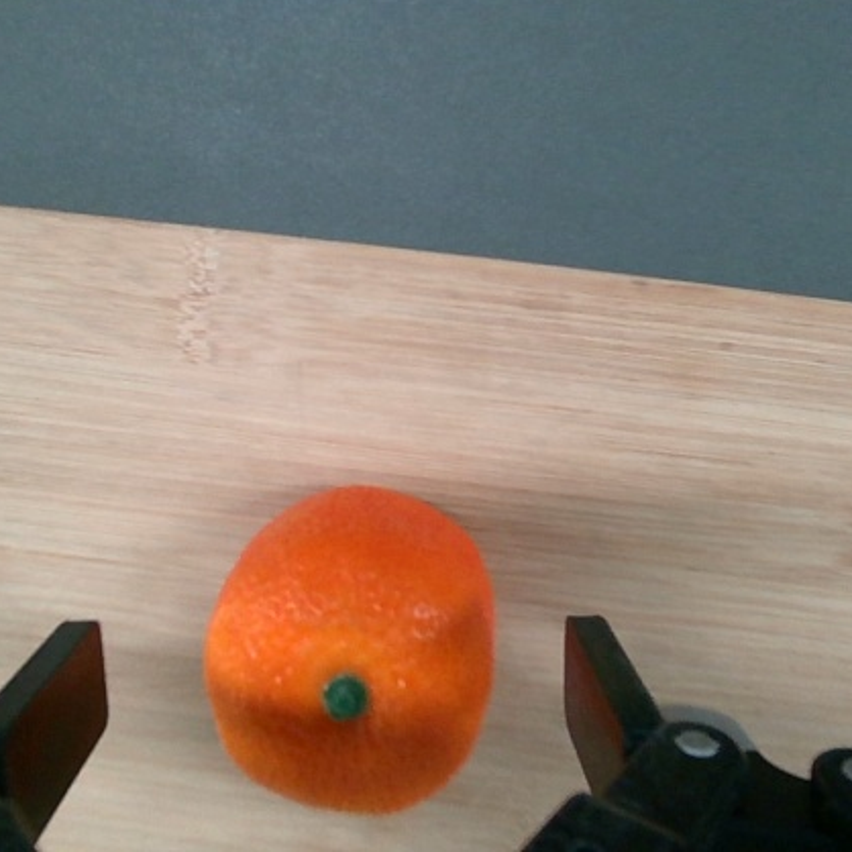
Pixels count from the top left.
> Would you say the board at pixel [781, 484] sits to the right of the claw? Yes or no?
Yes.
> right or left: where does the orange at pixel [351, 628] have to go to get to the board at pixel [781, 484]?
Right.
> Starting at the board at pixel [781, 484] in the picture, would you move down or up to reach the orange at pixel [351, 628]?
Down.
